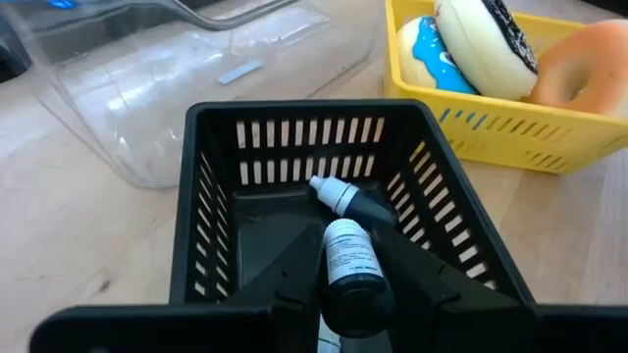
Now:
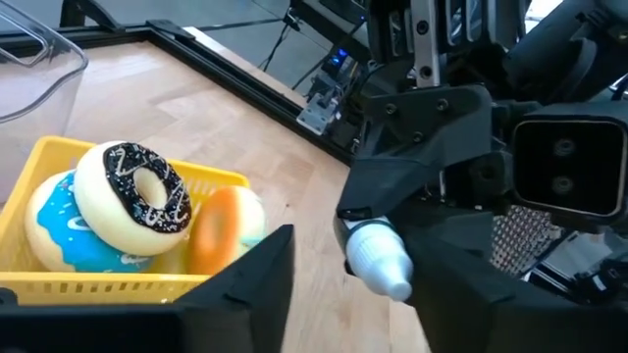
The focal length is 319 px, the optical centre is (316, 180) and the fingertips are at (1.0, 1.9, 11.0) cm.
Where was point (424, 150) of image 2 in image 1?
out of view
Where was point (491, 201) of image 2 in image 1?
out of view
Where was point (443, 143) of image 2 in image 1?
out of view
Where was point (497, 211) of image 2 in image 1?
out of view
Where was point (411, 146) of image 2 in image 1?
out of view
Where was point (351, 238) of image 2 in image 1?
out of view
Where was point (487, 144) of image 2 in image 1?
out of view
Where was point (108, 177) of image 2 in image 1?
[483, 0]
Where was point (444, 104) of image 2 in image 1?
out of view
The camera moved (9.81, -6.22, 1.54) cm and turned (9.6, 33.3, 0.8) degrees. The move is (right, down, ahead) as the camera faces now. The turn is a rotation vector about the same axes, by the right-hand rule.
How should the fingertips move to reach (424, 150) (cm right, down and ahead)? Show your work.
Match in image 1: out of view, so can't triangulate
Depth: about 12.5 cm
Right of the camera = (x - centre x) * depth / focal length = (424 - 316) * 12.5 / 319 = 4.2 cm
Down from the camera = (y - centre y) * depth / focal length = (150 - 180) * 12.5 / 319 = -1.2 cm
Offset = (right, down, depth) - fingertips = (4.2, -1.2, 12.5) - (1.0, 1.9, 11.0) = (3.2, -3.1, 1.5) cm
Between the fingers? no
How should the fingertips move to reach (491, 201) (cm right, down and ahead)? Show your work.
Match in image 1: out of view, so can't triangulate
Depth: about 16.5 cm
Right of the camera = (x - centre x) * depth / focal length = (491 - 316) * 16.5 / 319 = 9.1 cm
Down from the camera = (y - centre y) * depth / focal length = (201 - 180) * 16.5 / 319 = 1.1 cm
Offset = (right, down, depth) - fingertips = (9.1, 1.1, 16.5) - (1.0, 1.9, 11.0) = (8.1, -0.8, 5.5) cm
Between the fingers? no
